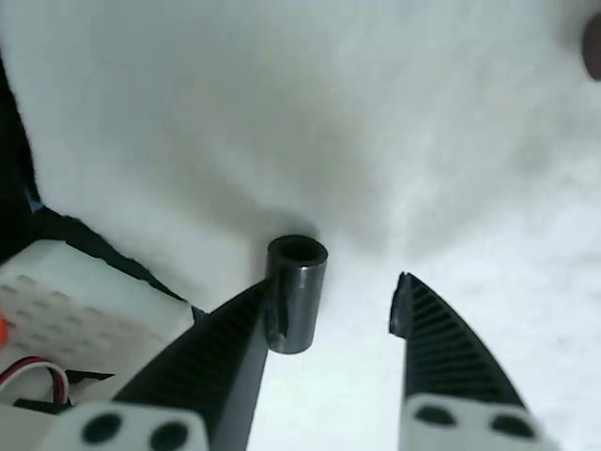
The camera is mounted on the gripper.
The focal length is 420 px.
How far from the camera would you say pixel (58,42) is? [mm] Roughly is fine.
109
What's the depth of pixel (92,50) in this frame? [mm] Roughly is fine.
109
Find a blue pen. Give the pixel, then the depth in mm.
no blue pen in view
